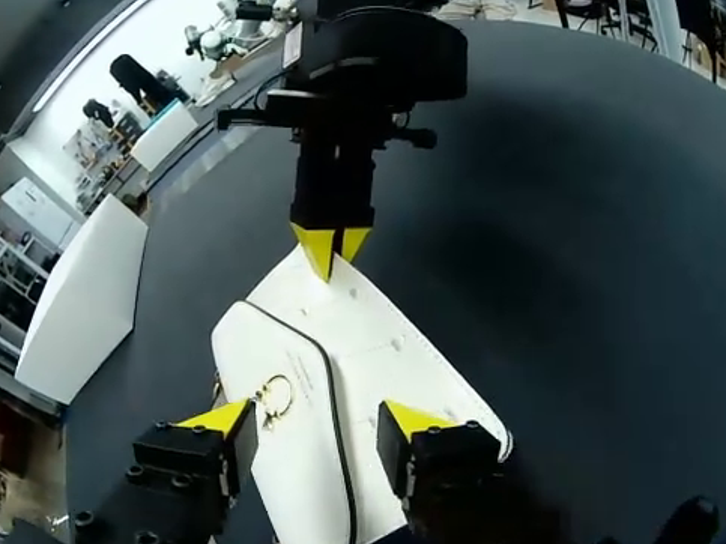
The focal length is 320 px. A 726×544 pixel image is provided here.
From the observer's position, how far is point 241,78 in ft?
5.169

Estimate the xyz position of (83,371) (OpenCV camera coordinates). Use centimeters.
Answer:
(-50.9, 18.0, 39.6)

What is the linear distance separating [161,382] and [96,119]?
5.662 meters

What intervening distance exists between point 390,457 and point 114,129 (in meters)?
5.965

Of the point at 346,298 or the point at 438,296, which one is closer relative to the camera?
the point at 346,298

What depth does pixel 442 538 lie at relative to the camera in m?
0.048

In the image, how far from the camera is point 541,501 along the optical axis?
0.124 metres

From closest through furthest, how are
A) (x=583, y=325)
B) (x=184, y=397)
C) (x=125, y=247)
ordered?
(x=583, y=325), (x=184, y=397), (x=125, y=247)

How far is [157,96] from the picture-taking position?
3.591 m

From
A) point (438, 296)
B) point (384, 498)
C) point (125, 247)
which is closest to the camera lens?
point (384, 498)

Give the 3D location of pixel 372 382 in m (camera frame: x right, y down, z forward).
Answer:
(0.006, 0.058, 0.162)

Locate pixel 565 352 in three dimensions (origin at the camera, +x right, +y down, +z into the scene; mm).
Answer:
(133, 48, 170)

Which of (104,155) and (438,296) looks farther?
(104,155)

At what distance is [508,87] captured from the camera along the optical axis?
0.356 metres

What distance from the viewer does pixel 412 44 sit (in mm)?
108

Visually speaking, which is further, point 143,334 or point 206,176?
point 206,176

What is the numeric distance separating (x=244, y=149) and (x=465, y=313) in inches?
24.14

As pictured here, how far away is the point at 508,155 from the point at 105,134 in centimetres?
595.7

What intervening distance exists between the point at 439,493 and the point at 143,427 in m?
0.378

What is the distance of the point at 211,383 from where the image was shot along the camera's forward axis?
0.278 m

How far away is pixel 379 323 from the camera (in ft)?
0.586

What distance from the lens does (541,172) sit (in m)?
0.257

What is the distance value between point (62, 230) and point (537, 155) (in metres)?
5.734
